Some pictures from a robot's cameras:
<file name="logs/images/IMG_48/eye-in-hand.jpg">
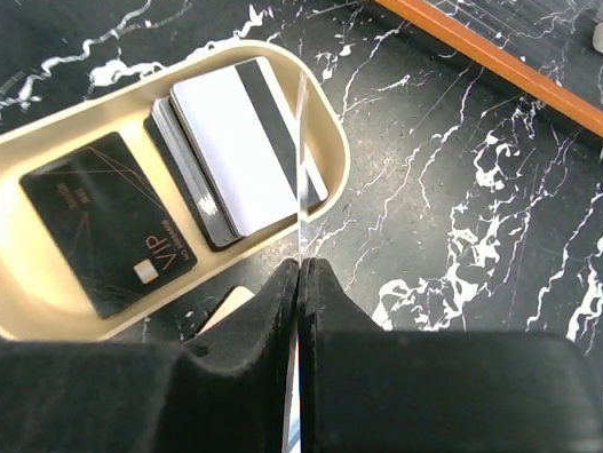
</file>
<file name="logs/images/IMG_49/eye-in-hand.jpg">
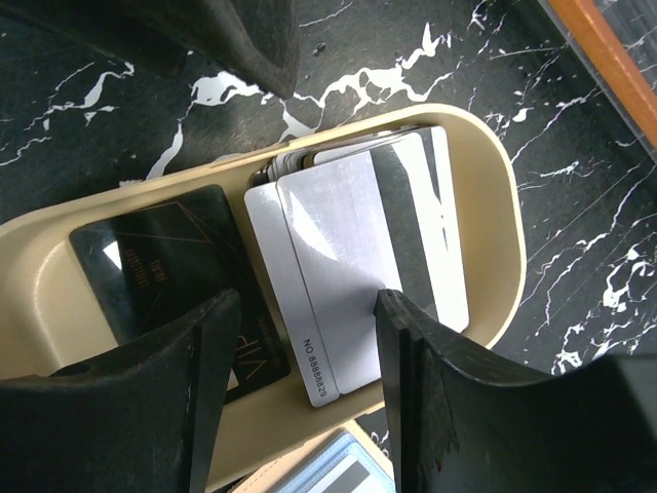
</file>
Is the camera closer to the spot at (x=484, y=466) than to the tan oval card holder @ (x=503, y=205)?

yes

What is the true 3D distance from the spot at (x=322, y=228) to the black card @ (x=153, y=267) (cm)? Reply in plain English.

My estimate is 6.4 centimeters.

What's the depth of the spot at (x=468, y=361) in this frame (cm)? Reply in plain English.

Close to 7.7 centimeters.

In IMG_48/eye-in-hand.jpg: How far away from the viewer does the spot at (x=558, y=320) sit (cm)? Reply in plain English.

Approximately 32.5 centimeters.

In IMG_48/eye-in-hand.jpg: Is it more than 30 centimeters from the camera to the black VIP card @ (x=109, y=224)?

no

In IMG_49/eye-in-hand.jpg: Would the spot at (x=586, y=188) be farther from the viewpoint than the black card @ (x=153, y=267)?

yes

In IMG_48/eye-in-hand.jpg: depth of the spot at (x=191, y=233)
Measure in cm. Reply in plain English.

Roughly 25.7 centimeters.

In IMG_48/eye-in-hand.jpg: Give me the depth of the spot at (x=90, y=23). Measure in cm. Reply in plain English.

Depth: 25.6 centimeters.

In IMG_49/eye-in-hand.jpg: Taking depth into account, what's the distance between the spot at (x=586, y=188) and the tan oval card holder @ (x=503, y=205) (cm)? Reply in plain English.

That's roughly 10.4 centimeters.

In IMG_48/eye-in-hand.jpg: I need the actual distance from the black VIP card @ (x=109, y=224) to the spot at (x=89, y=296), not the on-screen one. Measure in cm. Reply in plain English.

About 3.8 centimeters, straight-line.

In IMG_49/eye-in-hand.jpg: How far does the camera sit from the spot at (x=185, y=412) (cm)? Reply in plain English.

About 8.6 centimeters from the camera.

